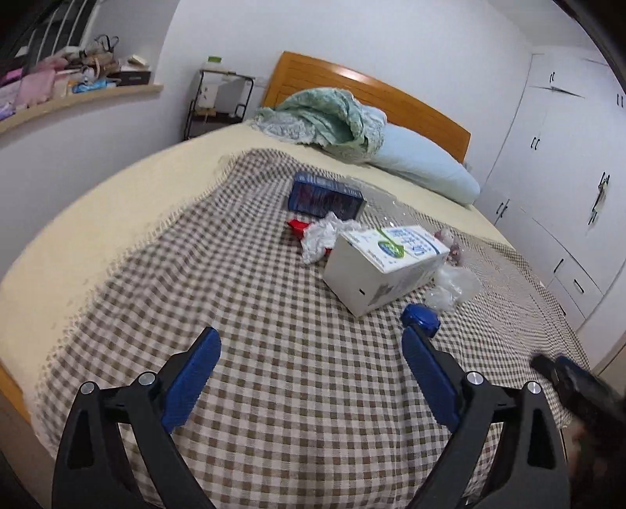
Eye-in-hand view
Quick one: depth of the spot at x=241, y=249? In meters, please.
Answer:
0.29 meters
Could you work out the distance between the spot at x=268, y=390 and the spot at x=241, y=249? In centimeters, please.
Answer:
18 centimeters
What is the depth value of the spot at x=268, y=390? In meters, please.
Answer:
0.17 meters
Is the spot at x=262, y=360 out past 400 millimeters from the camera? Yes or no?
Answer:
no
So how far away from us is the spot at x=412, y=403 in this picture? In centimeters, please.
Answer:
19 centimeters
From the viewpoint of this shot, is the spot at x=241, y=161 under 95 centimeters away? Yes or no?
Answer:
yes
